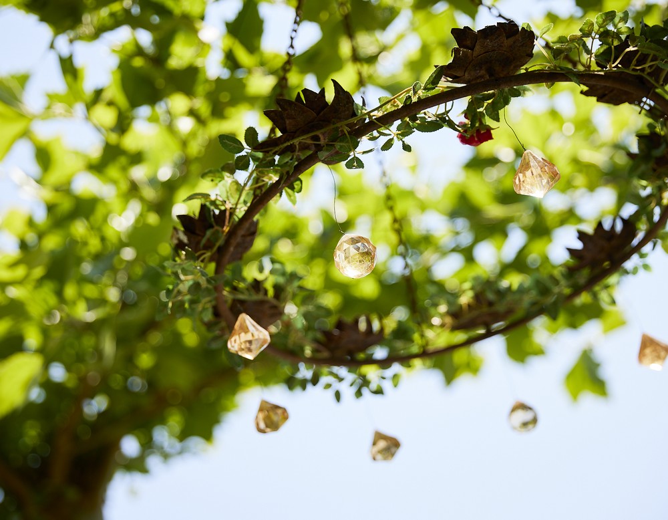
**How long is the decorative metal leaf ornament at (x=307, y=119) please? Use centimeters. Format: JSON**
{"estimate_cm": 8.3}

**Before the grasp: does the small green leaflet at (x=585, y=377) fit within a 10 centimetres grip aperture? Format: JSON**
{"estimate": true}

**Ignore everything else; how wide is the diamond-shaped crystal at (x=535, y=176)? Use centimeters. Format: JSON**
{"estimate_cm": 3.6}

**Which object has the greater depth, the small green leaflet at (x=585, y=377) or the decorative metal leaf ornament at (x=307, y=119)? Format: JSON**
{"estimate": "small green leaflet"}

**i need the depth for the diamond-shaped crystal at (x=535, y=176)
Use centimeters. Format: JSON**
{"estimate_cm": 70.1}

